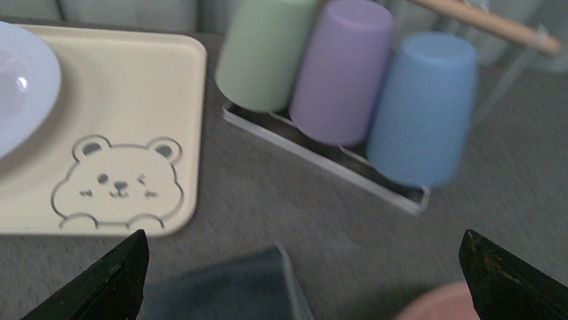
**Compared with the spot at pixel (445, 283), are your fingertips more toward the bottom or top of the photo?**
top

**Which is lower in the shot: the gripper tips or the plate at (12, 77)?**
the gripper tips

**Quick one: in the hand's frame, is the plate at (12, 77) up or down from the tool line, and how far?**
down by 6.5 centimetres

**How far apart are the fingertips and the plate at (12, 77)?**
about 44.9 centimetres

